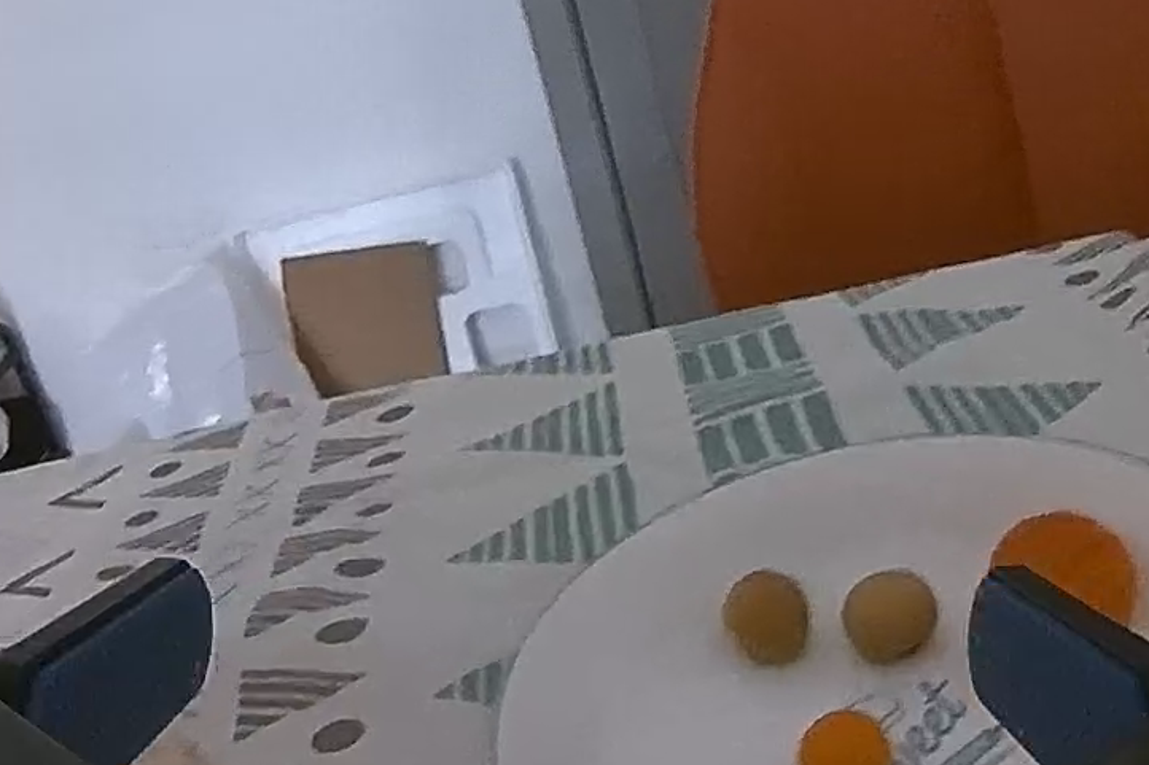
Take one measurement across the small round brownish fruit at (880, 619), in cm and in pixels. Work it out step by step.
Real size ≈ 2.7 cm
Edges: (848, 636), (934, 593)
Apparent size = √((934 - 848)² + (636 - 593)²) = 96 px
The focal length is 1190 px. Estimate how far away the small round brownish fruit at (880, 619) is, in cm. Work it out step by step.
Depth = focal length × real size / apparent size = 1190 × 2.7 / 96 = 33.5 cm
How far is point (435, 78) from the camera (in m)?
1.74
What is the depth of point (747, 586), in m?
0.34
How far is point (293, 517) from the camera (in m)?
0.50
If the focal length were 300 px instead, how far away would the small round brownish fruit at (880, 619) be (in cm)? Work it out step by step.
Depth = focal length × real size / apparent size = 300 × 2.7 / 96 = 8.4 cm
